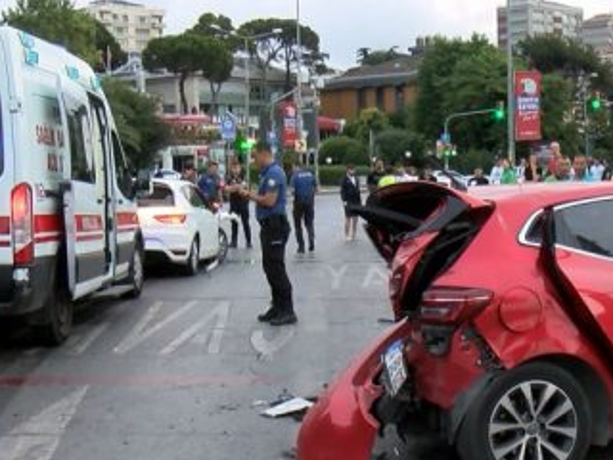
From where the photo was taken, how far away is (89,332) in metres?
10.9

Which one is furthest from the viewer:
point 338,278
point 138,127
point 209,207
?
point 138,127

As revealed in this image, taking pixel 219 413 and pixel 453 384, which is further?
pixel 219 413

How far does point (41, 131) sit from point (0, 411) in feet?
9.72

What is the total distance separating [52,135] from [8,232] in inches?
49.1

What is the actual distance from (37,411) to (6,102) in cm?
285

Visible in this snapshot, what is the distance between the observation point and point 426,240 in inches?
229

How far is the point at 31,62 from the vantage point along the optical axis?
965cm

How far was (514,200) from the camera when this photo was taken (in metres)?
5.64

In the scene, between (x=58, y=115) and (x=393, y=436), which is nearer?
(x=393, y=436)

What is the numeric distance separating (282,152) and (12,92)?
56435mm

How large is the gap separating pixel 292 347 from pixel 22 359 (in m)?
2.29

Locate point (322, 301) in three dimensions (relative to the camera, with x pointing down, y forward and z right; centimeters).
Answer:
(85, 1296, 20)

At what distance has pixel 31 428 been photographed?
273 inches

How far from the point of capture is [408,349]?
219 inches

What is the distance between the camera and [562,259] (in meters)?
5.45

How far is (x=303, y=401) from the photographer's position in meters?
7.30

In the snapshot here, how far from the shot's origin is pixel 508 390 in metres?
5.22

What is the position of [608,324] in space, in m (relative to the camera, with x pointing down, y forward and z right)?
(0.47, 5.37, 1.50)

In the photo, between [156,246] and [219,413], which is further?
[156,246]

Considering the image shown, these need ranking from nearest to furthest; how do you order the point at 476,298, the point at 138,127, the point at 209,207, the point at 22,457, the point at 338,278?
the point at 476,298, the point at 22,457, the point at 338,278, the point at 209,207, the point at 138,127

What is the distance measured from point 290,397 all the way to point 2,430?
1915 millimetres

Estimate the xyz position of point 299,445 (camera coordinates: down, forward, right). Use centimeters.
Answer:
(111, 562, -3)
